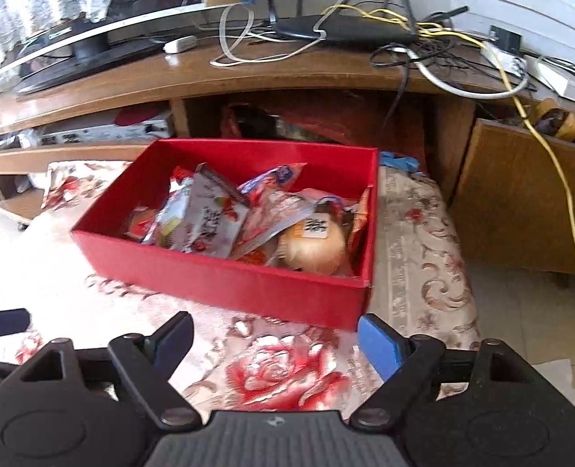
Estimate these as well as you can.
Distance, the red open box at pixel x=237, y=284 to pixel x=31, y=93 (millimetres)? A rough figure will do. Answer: ~734 mm
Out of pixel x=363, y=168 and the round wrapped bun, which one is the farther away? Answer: pixel x=363, y=168
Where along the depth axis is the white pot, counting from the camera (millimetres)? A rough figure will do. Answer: I can't answer that: there isn't a white pot in the photo.
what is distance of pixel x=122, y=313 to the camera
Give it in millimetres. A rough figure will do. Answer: ~292 mm
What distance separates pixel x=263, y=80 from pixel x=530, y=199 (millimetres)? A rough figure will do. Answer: ~394 mm
